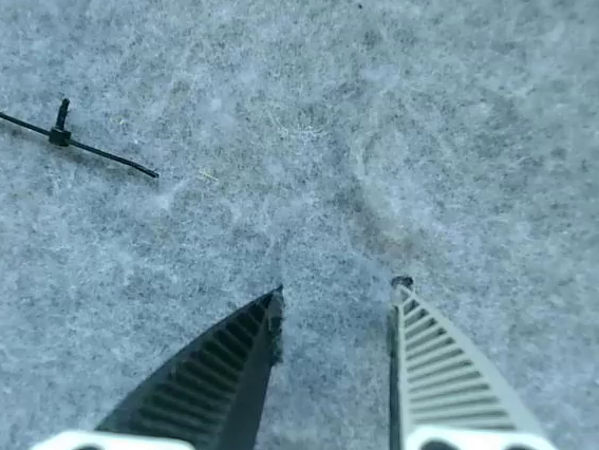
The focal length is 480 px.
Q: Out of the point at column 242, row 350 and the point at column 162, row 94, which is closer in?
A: Of the point at column 162, row 94 and the point at column 242, row 350, the one nearer the lens is the point at column 242, row 350.
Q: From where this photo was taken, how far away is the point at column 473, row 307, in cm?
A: The point at column 473, row 307 appears at a camera distance of 15 cm.
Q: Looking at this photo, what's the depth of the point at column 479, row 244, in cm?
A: The point at column 479, row 244 has a depth from the camera of 15 cm.
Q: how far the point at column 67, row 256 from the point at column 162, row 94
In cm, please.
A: The Euclidean distance from the point at column 67, row 256 to the point at column 162, row 94 measures 6 cm.
